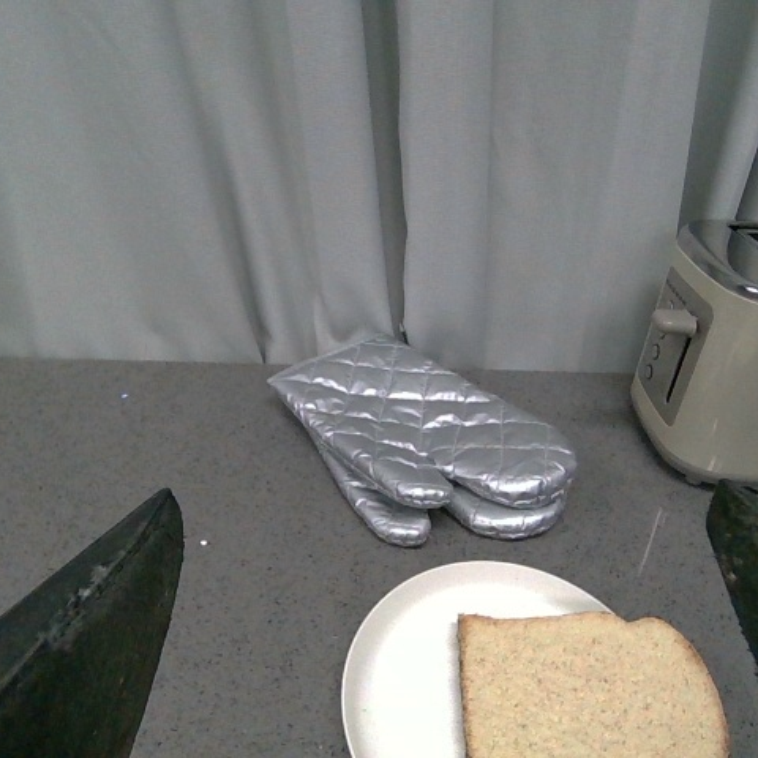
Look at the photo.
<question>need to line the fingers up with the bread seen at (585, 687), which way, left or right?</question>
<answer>right</answer>
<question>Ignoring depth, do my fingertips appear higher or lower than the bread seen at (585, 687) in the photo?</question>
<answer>higher</answer>
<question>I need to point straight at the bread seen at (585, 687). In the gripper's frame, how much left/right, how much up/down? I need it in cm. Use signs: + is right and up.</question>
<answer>[10.7, -25.8]</answer>
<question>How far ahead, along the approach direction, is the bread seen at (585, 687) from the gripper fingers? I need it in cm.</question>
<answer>14.3</answer>
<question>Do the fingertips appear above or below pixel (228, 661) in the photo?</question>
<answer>above</answer>
